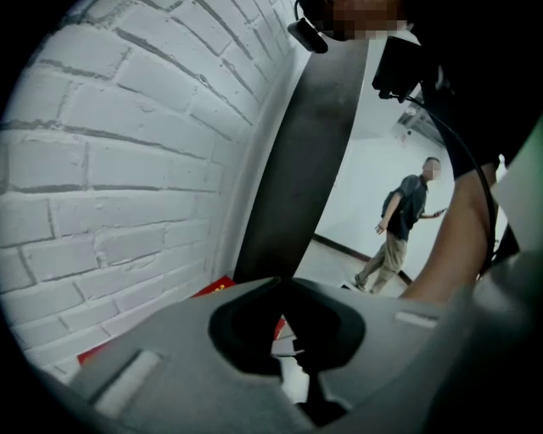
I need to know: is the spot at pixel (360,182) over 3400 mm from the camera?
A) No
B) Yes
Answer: A
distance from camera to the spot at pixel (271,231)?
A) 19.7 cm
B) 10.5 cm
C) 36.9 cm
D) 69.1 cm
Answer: C
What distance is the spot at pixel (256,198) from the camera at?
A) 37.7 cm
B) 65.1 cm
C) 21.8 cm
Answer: A
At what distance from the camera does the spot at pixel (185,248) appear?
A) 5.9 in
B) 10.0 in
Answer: B
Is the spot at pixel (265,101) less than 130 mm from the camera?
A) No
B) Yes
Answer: A
